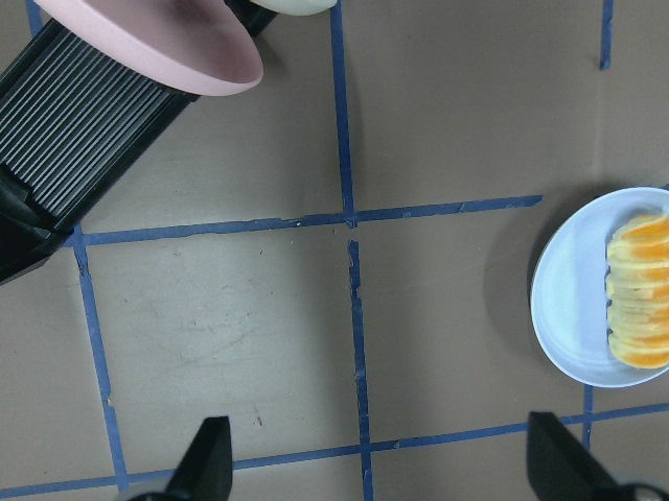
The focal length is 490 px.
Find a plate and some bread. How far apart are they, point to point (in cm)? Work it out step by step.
Plate: pixel (568, 296), depth ≈ 48.9 cm
Bread: pixel (638, 249), depth ≈ 45.4 cm
Gap in the image plane ≈ 6.8 cm
Depth gap = 48.9 - 45.4 = 3.5 cm
Distance = √(gap in the image plane² + depth gap²) = √(6.8² + 3.5²) = 7.6 cm
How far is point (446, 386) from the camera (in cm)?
50.5
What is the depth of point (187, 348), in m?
0.463
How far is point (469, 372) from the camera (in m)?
0.505
